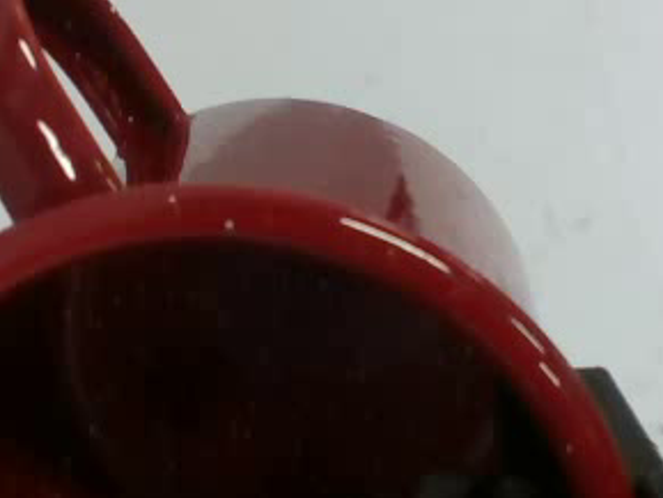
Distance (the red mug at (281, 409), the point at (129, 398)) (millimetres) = 25
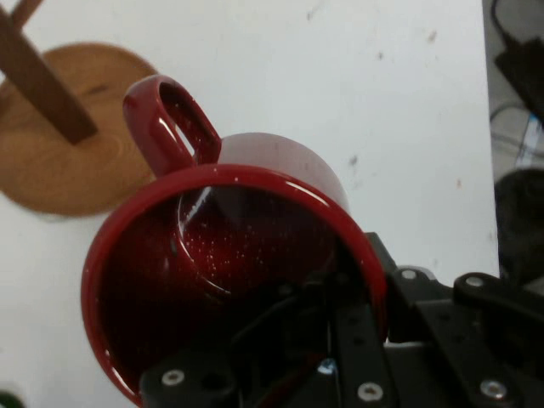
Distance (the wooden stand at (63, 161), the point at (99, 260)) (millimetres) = 272
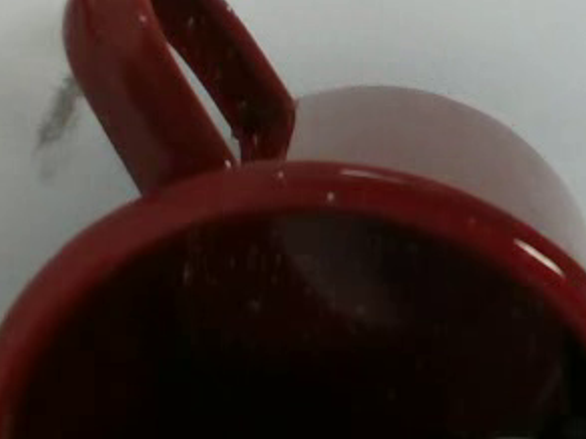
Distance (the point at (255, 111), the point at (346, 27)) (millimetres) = 63
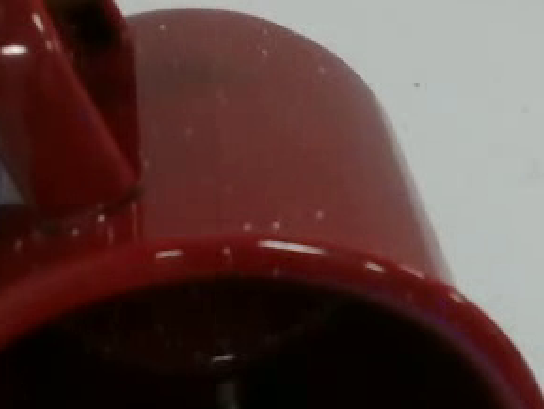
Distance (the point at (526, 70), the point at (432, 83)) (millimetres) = 48
